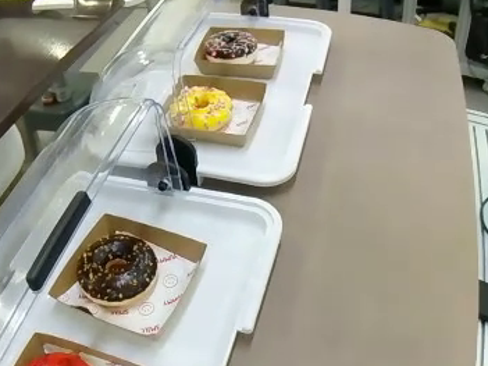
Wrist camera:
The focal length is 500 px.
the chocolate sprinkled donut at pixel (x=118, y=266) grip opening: 92mm.
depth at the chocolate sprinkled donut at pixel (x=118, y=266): 569mm.
